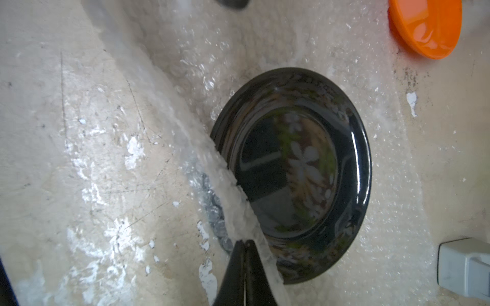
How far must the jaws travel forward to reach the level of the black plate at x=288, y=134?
73 mm
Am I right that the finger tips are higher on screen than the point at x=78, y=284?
yes
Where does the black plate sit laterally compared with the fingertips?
right 37 mm
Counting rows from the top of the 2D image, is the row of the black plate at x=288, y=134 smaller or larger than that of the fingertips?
smaller
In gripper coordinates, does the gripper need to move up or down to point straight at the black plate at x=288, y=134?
up
